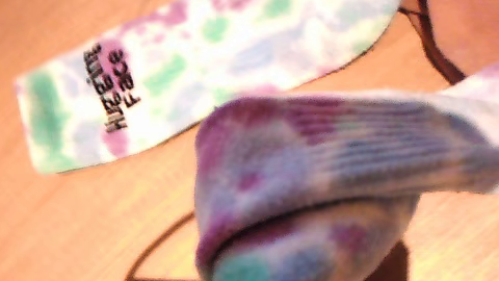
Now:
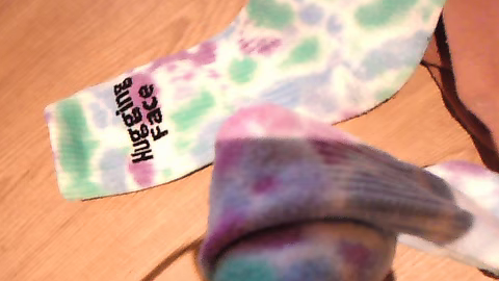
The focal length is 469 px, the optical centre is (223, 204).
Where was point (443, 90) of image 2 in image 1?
[423, 38]
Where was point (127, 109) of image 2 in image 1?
[97, 77]
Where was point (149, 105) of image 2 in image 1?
[119, 71]
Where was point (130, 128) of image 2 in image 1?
[102, 96]
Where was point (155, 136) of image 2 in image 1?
[128, 104]
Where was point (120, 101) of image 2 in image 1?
[90, 69]
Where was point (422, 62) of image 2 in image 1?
[400, 10]
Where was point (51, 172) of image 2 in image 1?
[25, 146]
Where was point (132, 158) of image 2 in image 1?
[106, 128]
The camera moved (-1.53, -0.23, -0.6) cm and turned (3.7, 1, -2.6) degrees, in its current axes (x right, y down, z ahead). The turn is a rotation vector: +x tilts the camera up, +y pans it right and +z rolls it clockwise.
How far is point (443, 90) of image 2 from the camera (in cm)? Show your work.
In image 1: (423, 38)
Lens distortion: small
Without the rotation = (423, 38) rotated by (-3.7, -1, 2.6) degrees = (416, 81)
Disparity in x = 416 - 443 = -27 px
Pixels from centre = 416 - 223 = 193 px
Depth = (focal length · move right - pixels from centre · move ahead) / disparity = (469 · (-1.53) - 193 · (-0.6)) / (-27) = (-717.57 - (-115.8)) / (-27) = -601.77 / (-27) = 22.3 cm
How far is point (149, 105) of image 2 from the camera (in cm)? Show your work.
In image 1: (119, 71)
Lens distortion: small
Without the rotation = (119, 71) rotated by (-3.7, -1, 2.6) degrees = (118, 98)
Disparity in x = 118 - 149 = -31 px
Pixels from centre = 118 - 223 = -105 px
Depth = (focal length · move right - pixels from centre · move ahead) / disparity = (469 · (-1.53) - (-105) · (-0.6)) / (-31) = (-717.57 - 63) / (-31) = -780.57 / (-31) = 25.2 cm
